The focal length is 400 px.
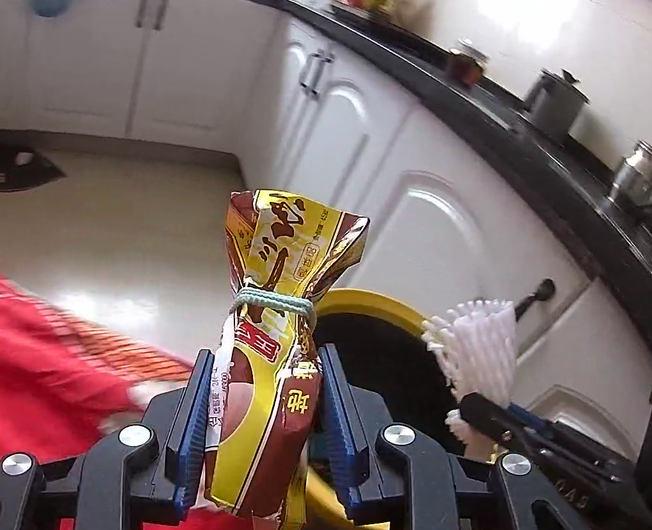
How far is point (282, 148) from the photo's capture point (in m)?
1.065

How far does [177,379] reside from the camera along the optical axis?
0.222 m

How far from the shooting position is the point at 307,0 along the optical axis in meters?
1.125

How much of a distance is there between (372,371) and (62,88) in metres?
1.297

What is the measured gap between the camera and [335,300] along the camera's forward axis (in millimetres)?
426

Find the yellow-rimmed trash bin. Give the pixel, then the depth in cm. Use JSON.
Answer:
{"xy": [374, 302], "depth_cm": 44.8}

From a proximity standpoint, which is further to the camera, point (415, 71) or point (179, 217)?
point (179, 217)

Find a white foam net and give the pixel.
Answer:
(480, 347)

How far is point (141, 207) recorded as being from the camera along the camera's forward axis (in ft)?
3.830

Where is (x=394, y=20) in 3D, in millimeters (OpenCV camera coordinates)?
(310, -959, 1341)

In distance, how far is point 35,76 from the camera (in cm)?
93.7

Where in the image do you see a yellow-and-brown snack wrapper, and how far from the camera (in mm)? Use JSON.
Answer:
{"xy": [262, 399], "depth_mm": 98}

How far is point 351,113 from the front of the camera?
2.492 feet

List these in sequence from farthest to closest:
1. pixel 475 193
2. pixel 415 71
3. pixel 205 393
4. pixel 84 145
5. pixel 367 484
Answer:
pixel 84 145 > pixel 415 71 > pixel 475 193 > pixel 205 393 > pixel 367 484

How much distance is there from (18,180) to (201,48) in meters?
0.760

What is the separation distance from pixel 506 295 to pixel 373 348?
175 mm

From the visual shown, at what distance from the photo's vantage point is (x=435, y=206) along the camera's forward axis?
54.7 centimetres

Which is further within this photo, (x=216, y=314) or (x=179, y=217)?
(x=179, y=217)

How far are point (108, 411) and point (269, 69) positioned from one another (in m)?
1.252

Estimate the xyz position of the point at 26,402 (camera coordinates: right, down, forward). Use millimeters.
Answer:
(-163, 78, 163)
